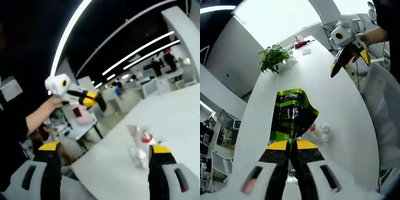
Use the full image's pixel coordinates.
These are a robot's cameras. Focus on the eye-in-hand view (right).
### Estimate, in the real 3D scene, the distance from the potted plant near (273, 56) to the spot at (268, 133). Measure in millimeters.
771 mm

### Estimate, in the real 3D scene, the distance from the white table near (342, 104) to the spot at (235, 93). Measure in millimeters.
4059 mm

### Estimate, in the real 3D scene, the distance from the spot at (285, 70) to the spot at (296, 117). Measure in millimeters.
980 mm

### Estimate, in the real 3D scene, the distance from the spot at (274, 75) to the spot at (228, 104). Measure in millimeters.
2121 mm

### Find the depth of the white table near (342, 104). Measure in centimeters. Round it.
44 cm

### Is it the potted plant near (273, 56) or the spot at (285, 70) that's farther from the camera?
the spot at (285, 70)

